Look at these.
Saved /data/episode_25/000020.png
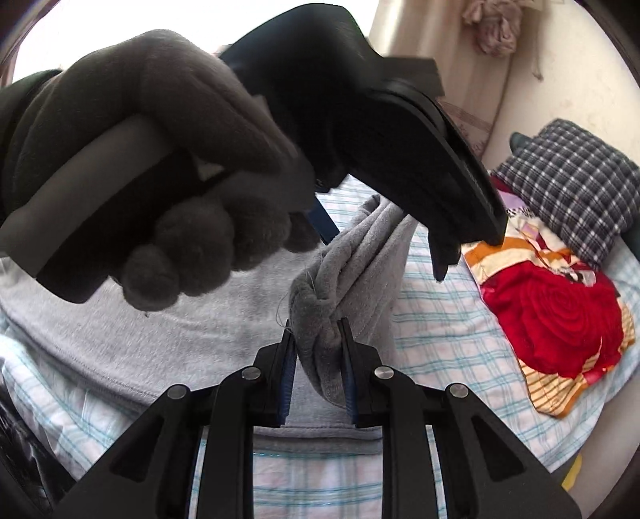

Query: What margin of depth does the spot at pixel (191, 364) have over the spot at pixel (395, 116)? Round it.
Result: 10 cm
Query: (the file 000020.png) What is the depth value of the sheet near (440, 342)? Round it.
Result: 22 cm
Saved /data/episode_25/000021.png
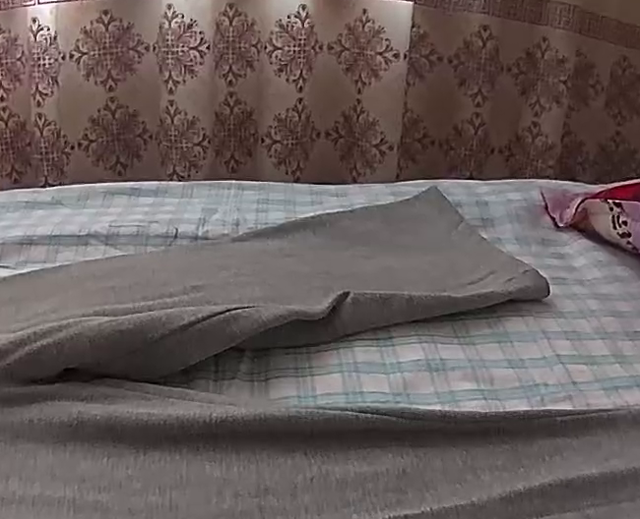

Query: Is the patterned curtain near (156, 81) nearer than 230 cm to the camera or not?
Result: yes
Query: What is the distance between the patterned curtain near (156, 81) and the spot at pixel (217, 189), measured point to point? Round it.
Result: 35 cm
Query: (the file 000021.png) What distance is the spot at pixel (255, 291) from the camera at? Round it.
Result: 55 cm
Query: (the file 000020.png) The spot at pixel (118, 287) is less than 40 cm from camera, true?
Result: yes
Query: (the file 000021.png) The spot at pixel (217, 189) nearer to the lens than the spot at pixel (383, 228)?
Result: no
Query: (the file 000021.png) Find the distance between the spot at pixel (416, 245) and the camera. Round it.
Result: 65 cm
